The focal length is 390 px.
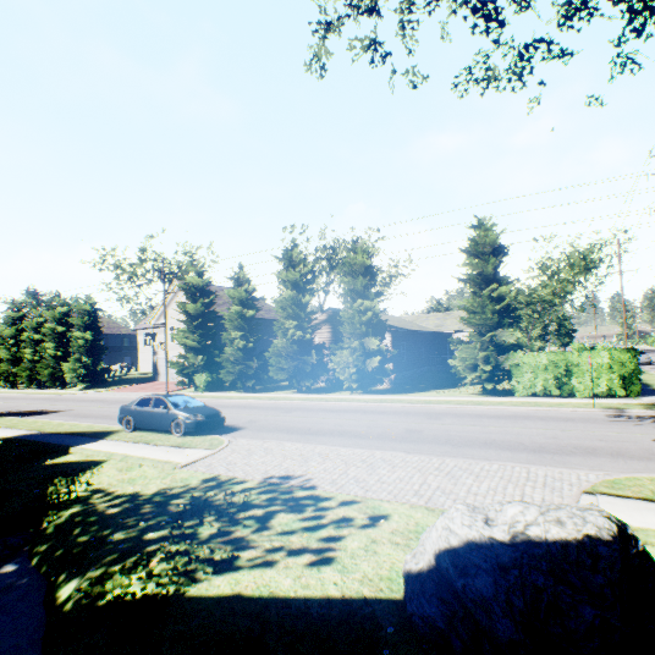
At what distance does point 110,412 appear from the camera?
2498 centimetres

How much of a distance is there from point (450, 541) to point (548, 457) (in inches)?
290

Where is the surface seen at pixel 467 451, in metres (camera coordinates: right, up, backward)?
(4.18, -3.71, -11.40)

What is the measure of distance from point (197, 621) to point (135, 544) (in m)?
2.81

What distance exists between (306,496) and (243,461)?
366 centimetres

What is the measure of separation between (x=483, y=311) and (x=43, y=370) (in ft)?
159

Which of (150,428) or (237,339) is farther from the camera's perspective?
(237,339)

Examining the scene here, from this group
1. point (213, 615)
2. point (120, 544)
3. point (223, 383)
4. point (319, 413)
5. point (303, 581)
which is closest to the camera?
point (213, 615)

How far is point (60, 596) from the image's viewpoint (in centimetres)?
629

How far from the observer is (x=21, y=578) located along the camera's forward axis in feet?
23.4

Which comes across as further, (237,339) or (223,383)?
(223,383)

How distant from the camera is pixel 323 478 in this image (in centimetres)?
981

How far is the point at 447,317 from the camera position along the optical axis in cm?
4128

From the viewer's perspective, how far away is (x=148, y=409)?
16.7 metres

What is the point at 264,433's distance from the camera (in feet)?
51.9

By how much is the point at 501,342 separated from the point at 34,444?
2276 cm

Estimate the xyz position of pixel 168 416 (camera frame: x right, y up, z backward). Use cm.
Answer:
(-639, -360, -1605)

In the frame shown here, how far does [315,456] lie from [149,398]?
9.01 metres

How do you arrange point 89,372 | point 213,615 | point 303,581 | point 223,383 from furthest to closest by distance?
point 89,372 → point 223,383 → point 303,581 → point 213,615

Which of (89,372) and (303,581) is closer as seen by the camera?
(303,581)

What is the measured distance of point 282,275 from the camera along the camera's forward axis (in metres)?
29.9

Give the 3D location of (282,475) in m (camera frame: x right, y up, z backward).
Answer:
(-1.14, -3.90, -10.23)

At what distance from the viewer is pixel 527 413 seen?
1685 cm
